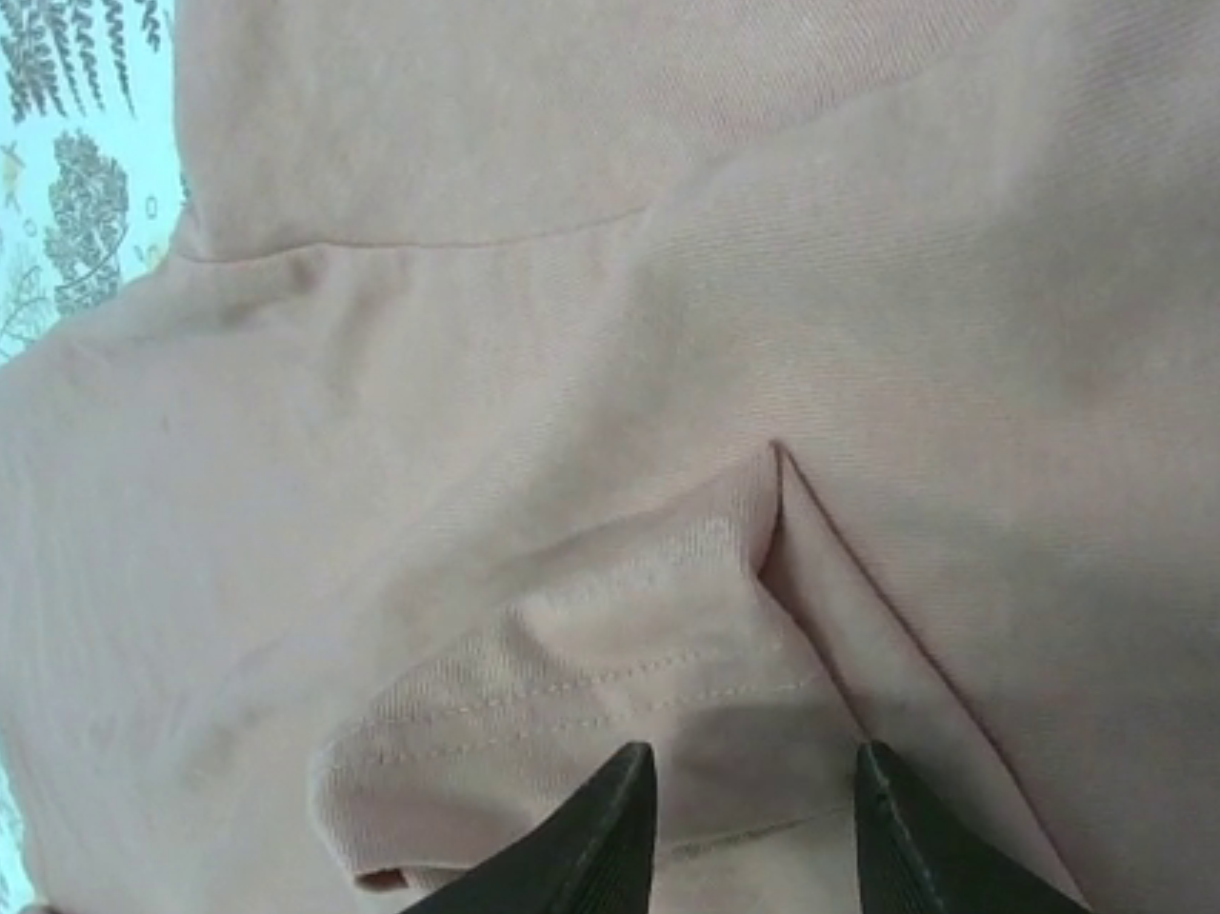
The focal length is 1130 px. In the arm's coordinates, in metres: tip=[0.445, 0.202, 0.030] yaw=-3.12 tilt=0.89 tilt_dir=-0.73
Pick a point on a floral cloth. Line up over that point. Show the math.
Floral cloth: pixel (15, 187)
Going straight down, the gripper lands at: (790, 753)
Gap right in the picture ≈ -0.301 m
Gap up in the picture ≈ 0.086 m
Picture right, in the arm's axes = (cos(yaw), sin(yaw)) = (cos(-3.12), sin(-3.12)) = (-1.000, -0.022)
Picture up, in the arm's axes = (-sin(yaw), cos(yaw)) = (0.022, -1.000)
Move = gap right * picture right + gap up * picture up = -0.301 * (-1.000, -0.022) + 0.086 * (0.022, -1.000) = (0.303, -0.079) m
Target = tip + move = (0.445, 0.202) + (0.303, -0.079) = (0.748, 0.123) m
Distance to move = sqrt(0.303^2 + (-0.079)^2) = 0.313 m
Lined up before moving (within 0.02 m)? 0.313 >= 0.02, so no
